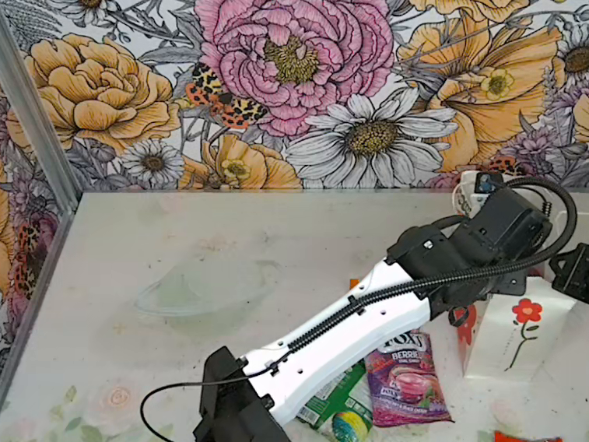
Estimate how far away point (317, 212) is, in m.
1.22
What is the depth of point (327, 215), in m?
1.21
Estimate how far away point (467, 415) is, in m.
0.93
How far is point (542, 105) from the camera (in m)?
1.11
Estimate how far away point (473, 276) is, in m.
0.57
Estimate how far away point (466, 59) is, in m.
1.04
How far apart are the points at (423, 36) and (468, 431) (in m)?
0.65
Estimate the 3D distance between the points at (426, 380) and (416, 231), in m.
0.41
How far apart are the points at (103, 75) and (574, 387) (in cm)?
96.5
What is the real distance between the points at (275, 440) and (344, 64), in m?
0.71
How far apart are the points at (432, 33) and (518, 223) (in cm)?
53.1
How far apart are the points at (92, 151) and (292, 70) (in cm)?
44.6
